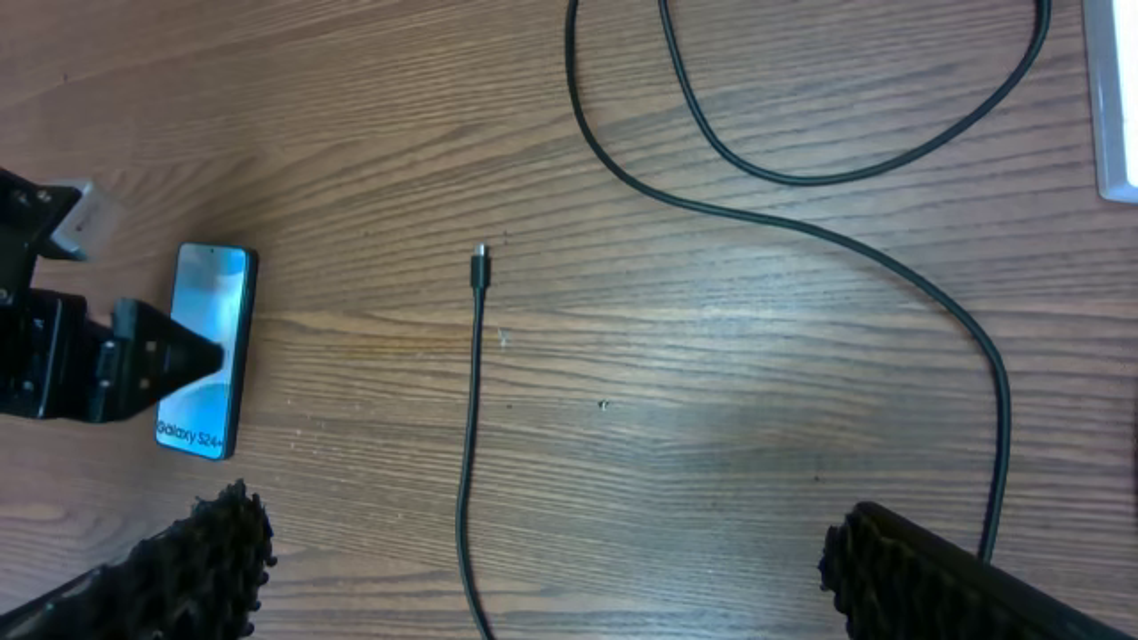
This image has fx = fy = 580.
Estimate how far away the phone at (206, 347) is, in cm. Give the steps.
Actual size: about 15.5 cm
Opposite edges: (192, 454), (220, 246)
Size in pixels = sqrt((220 - 192)^2 + (454 - 246)^2) = 210 px
Distance = focal length * actual size / size in pixels = 580 * 15.5 / 210 = 42.8 cm
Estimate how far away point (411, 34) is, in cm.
38.8
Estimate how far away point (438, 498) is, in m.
0.364
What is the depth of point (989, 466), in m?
0.268
